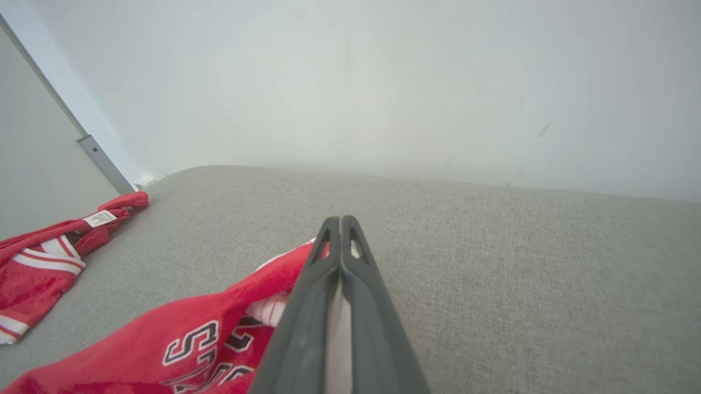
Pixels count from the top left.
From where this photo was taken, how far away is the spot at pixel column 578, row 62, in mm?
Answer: 271 millimetres
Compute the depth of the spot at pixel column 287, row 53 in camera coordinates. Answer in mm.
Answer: 395 millimetres
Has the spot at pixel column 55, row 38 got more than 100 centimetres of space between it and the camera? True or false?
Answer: False
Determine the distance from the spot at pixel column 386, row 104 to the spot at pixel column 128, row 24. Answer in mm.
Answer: 510 millimetres
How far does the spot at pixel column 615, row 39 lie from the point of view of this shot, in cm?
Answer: 24.9 centimetres
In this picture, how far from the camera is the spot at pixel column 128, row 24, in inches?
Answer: 18.8 inches
